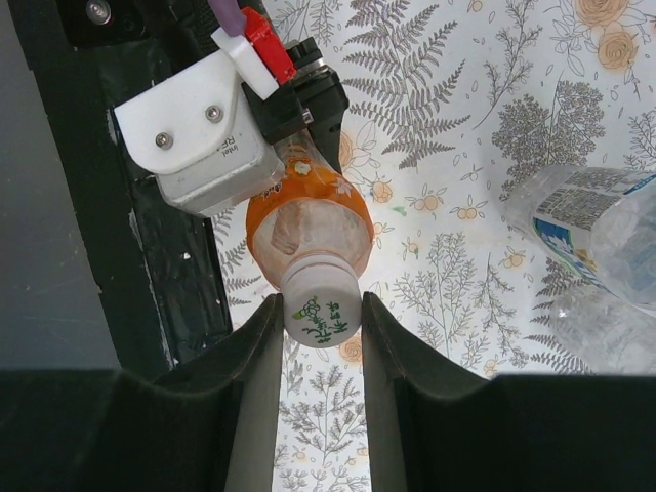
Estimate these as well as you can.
**Which horizontal direction does the white cap at [321, 316] take toward the blue-and-white label at [589, 210] in this image, right or left?**
right

**Tell me whether the white cap at [321, 316] has to head closer to the camera or farther from the camera to reach the blue-and-white label at [589, 210].**
farther

**With the blue-and-white label at [589, 210] as the fixed target, is the white cap at [321, 316] moved down or up in the image?**
up

